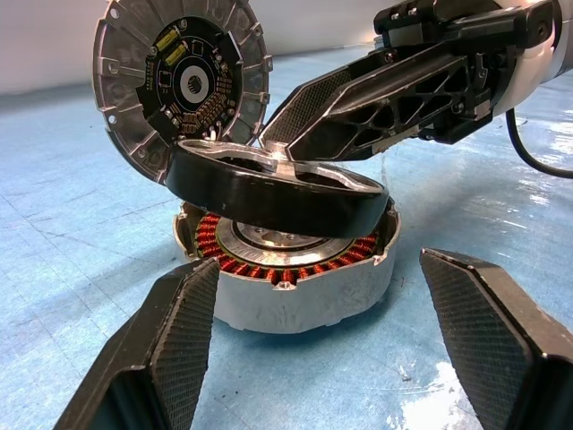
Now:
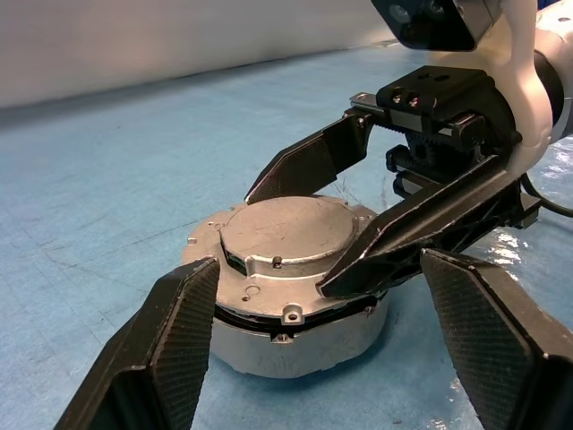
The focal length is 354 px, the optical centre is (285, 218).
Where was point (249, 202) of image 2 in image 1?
moved
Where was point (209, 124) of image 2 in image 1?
hidden
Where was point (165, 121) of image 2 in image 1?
hidden
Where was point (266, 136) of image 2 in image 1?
hidden
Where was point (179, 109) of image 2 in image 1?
hidden
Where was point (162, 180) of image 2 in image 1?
hidden
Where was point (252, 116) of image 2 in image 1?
hidden
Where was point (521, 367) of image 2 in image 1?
on the gripper
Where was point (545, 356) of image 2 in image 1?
on the gripper
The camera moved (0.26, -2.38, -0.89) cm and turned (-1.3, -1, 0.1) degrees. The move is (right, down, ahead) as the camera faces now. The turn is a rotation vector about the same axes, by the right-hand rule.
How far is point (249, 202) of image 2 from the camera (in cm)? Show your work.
Same point in image 1: it moved, so can't triangulate
Estimated depth ≈ 16.3 cm
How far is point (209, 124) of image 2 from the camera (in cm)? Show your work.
Same point in image 1: hidden, so can't triangulate
Estimated depth ≈ 42.6 cm
